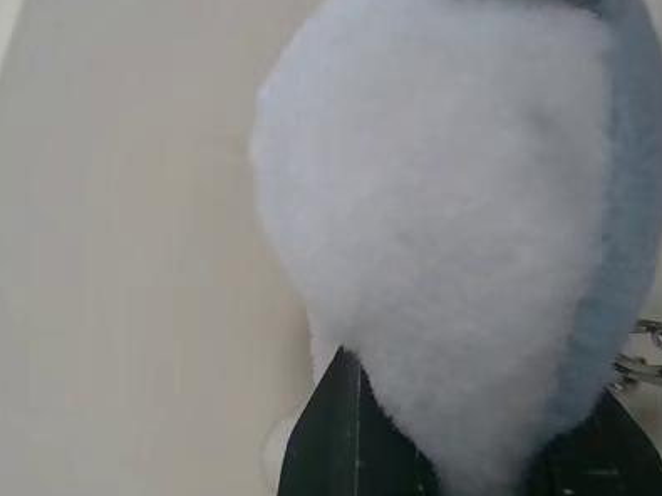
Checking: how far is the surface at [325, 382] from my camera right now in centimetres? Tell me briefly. Roughly 7.1 centimeters from the viewpoint.
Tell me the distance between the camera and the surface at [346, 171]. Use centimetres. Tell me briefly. Looks like 7.7 centimeters.
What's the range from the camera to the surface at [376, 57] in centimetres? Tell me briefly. About 8.0 centimeters from the camera.
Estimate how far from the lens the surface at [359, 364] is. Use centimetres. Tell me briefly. About 7.1 centimeters.
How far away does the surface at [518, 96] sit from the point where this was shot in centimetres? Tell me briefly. Approximately 6.5 centimeters.
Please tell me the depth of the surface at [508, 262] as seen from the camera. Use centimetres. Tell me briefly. About 6.1 centimeters from the camera.
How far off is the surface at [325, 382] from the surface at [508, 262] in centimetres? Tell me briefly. About 2.4 centimeters.
